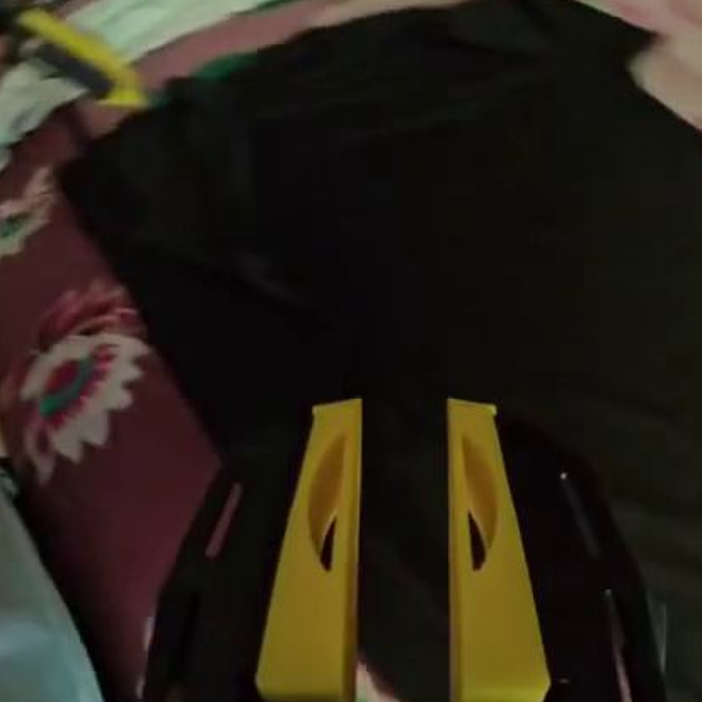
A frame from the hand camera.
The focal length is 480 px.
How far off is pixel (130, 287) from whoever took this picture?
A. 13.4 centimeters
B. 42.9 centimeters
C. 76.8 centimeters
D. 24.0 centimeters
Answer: B
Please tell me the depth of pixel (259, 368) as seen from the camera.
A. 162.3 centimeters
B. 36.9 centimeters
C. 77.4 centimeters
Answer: B
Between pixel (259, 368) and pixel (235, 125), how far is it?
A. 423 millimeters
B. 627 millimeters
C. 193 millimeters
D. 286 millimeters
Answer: D
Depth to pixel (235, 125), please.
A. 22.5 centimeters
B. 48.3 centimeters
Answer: B
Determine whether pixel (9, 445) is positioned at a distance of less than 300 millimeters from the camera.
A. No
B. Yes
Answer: A
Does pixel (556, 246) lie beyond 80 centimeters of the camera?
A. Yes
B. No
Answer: B
